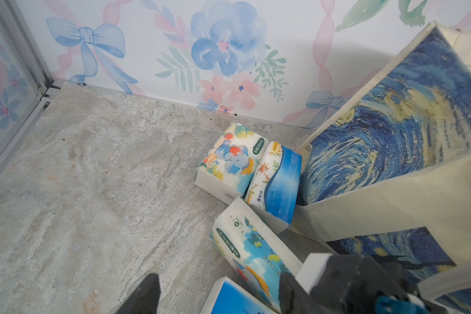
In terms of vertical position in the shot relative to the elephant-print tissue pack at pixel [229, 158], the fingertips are further down.
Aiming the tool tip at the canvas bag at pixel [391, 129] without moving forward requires 200 millimetres to the right and 14 millimetres up.
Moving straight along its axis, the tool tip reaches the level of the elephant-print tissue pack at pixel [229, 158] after 269 millimetres.
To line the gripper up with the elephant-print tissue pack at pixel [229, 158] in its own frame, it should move 16 millimetres to the right and 70 millimetres down.
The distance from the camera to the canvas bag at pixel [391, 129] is 239 millimetres.
